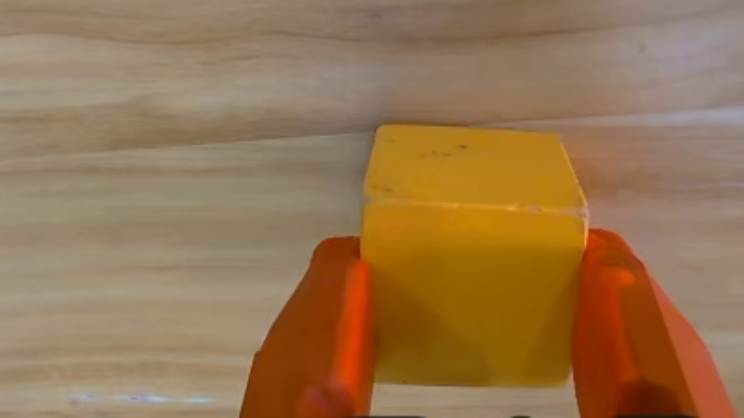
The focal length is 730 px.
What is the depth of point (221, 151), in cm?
16.9
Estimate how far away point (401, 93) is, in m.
0.158
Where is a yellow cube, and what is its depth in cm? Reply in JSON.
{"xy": [474, 220], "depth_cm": 12.8}
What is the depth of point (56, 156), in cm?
17.4
